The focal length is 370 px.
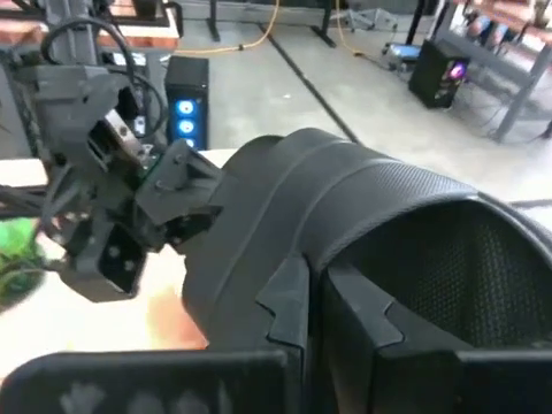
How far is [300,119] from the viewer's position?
306.8cm

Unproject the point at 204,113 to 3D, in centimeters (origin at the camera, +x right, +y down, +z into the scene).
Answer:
(-41.4, -54.2, 218.4)

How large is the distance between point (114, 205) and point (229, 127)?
2644 mm

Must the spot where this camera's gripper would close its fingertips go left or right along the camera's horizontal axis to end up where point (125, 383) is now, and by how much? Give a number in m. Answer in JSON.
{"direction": "left", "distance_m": 0.027}

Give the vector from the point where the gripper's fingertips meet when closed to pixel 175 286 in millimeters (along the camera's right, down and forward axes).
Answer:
(-175, 111, 502)

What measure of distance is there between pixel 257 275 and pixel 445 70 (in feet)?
12.009

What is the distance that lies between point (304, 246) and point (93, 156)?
167mm

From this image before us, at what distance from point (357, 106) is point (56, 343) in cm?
326.0

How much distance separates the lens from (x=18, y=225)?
18.09 inches

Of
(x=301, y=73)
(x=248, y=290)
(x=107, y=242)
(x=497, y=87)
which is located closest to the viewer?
(x=248, y=290)

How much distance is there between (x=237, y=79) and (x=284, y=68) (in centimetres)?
64.6

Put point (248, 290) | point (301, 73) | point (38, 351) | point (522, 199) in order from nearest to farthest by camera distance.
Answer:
point (248, 290)
point (38, 351)
point (522, 199)
point (301, 73)

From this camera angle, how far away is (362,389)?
69 mm

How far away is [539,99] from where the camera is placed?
11.240 feet

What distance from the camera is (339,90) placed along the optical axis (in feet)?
11.876

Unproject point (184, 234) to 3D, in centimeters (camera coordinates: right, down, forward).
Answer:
(-6.3, 1.9, 26.3)

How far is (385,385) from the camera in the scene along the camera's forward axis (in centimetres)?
5.9

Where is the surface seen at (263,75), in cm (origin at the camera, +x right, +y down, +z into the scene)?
(-11.5, -127.7, 364.7)

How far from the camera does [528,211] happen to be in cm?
250.3

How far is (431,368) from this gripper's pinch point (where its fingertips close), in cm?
6.4

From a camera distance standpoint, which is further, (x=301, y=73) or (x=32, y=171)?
(x=301, y=73)

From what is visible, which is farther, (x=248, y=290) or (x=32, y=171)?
(x=32, y=171)

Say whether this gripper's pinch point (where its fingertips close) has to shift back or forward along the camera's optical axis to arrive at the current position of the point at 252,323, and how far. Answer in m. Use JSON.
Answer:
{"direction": "back", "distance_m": 0.043}

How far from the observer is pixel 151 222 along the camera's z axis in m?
0.258

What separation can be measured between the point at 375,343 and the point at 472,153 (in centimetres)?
337.1

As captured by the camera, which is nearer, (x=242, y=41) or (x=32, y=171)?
(x=32, y=171)

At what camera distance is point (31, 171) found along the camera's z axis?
0.767 metres
